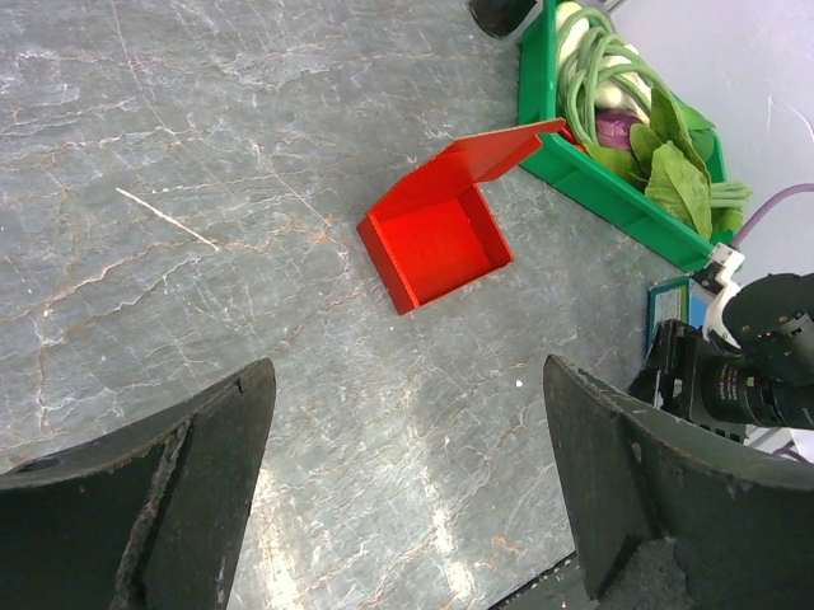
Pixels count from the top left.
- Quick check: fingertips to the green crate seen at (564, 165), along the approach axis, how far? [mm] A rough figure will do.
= 369
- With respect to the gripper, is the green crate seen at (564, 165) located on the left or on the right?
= right
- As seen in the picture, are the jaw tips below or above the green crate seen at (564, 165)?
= below
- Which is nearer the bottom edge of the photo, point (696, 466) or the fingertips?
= point (696, 466)
